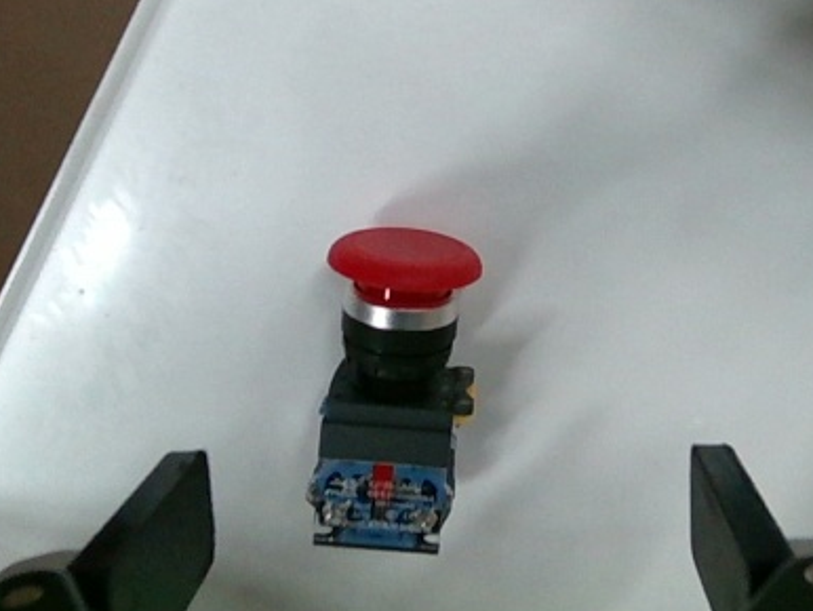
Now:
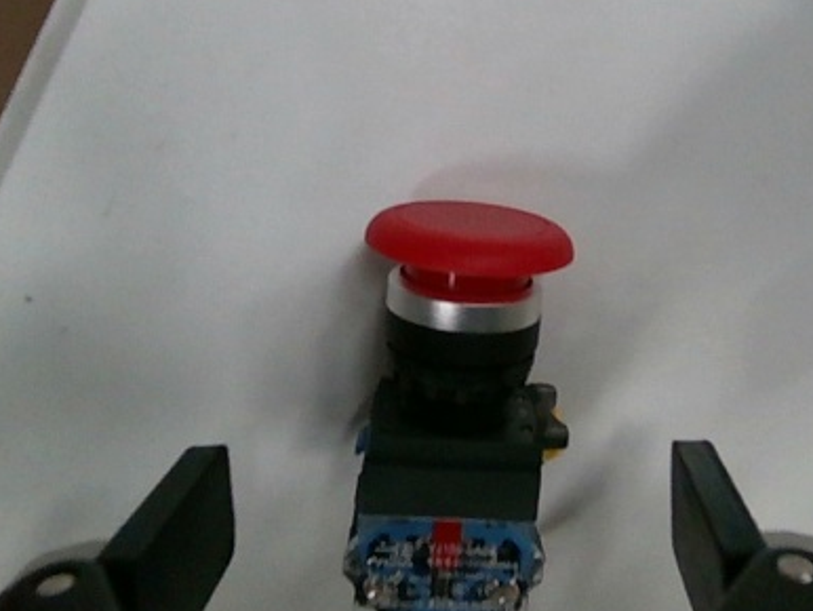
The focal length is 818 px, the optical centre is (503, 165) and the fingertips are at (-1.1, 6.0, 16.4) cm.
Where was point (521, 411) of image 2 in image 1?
[443, 387]
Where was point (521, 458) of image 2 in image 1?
[437, 422]
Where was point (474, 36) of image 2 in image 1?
[418, 102]
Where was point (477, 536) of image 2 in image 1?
[404, 476]
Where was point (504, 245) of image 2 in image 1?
[428, 267]
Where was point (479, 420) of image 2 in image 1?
[408, 392]
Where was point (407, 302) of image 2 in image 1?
[357, 306]
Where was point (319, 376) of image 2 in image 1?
[295, 351]
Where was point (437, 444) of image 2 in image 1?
[375, 409]
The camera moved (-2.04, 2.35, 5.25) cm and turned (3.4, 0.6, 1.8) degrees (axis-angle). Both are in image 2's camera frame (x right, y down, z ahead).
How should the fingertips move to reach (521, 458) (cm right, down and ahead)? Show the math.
Match in image 1: (437, 422)
Lens distortion: small
Corrected for the turn = (437, 422) rotated by (-3.4, -0.6, -1.8) degrees = (436, 479)
Disparity in x = 436 - 521 = -85 px
Pixels from centre = 436 - 503 = -67 px
Depth = (focal length * move right - pixels from centre * move ahead) / disparity = (818 * (-2.04) - (-67) * 5.25) / (-85) = (-1668.72 - (-351.75)) / (-85) = -1316.97 / (-85) = 15.5 cm
Right of the camera = (x - centre x) * depth / focal length = (521 - 503) * 15.5 / 818 = 0.3 cm
Down from the camera = (y - centre y) * depth / focal length = (458 - 165) * 15.5 / 818 = 5.6 cm
Offset = (right, down, depth) - fingertips = (0.3, 5.6, 15.5) - (-1.1, 6.0, 16.4) = (1.4, -0.4, -0.9) cm
Is that point where the fingertips would close? yes
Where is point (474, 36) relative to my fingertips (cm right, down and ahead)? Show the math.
Match in image 1: (418, 102)
Lens distortion: small
Corrected for the turn = (418, 102) rotated by (-3.4, -0.6, -1.8) degrees = (408, 153)
Disparity in y = 153 - 36 = 117 px
Pixels from centre = 153 - 165 = -12 px
Depth = (focal length * move down - pixels from centre * move ahead) / disparity = (818 * 2.35 - (-12) * 5.25) / 117 = (1922.3 - (-63)) / 117 = 1985.3 / 117 = 17.0 cm
Right of the camera = (x - centre x) * depth / focal length = (474 - 503) * 17.0 / 818 = -0.6 cm
Down from the camera = (y - centre y) * depth / focal length = (36 - 165) * 17.0 / 818 = -2.7 cm
Offset = (right, down, depth) - fingertips = (-0.6, -2.7, 17.0) - (-1.1, 6.0, 16.4) = (0.5, -8.7, 0.6) cm
Is that point where the fingertips would close? no
